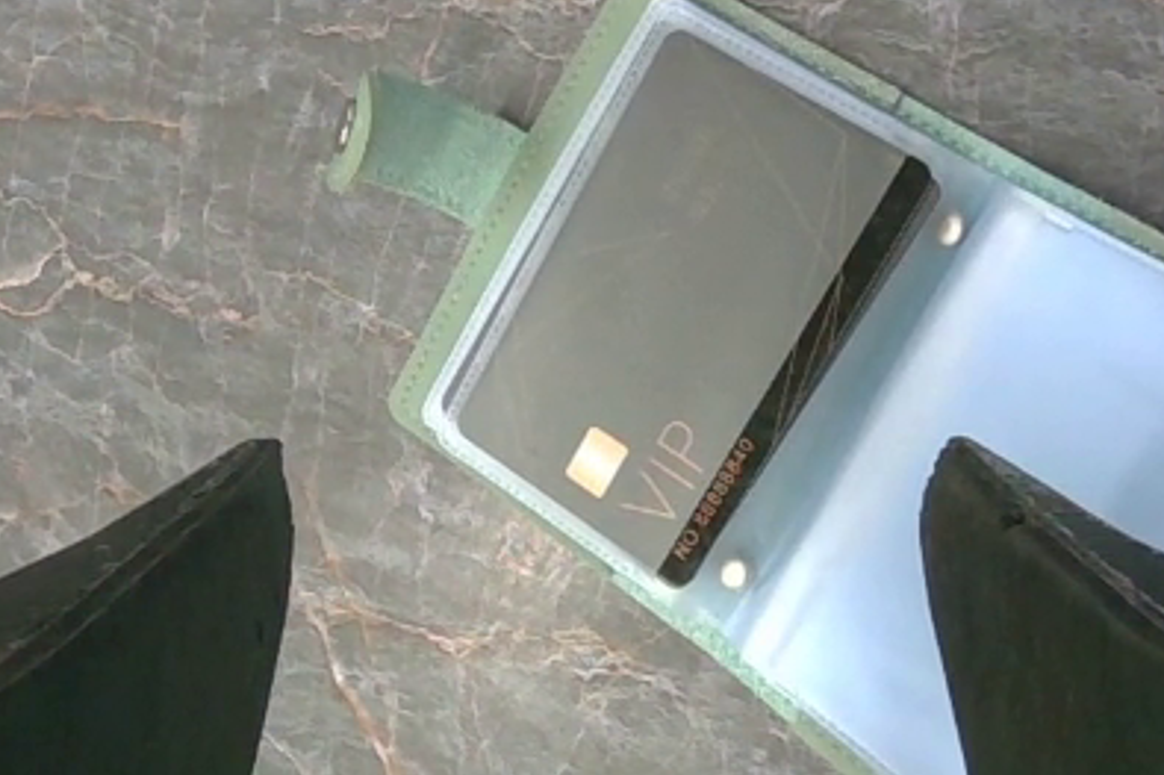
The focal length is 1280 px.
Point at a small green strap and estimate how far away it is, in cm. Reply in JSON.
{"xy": [428, 145], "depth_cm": 23.5}
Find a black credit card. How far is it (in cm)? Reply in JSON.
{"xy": [723, 240], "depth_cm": 22.3}
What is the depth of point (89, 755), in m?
0.09
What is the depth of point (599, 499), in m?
0.23
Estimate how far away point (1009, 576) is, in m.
0.12
